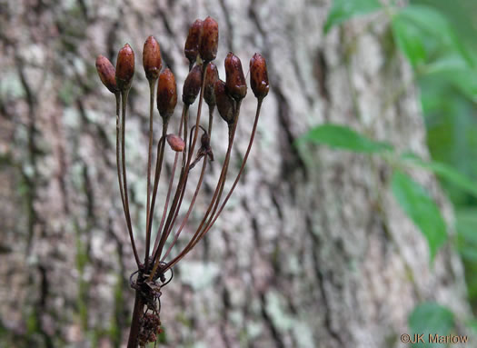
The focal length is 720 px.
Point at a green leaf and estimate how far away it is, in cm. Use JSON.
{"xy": [344, 139], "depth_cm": 24.5}
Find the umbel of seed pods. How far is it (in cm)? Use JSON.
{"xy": [181, 143], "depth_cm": 12.6}
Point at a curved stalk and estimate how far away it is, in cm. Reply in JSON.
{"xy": [148, 168], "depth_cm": 13.1}
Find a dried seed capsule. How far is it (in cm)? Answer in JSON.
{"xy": [166, 94], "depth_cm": 13.1}
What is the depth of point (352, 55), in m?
0.294
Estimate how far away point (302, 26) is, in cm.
27.3
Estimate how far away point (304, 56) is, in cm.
27.0
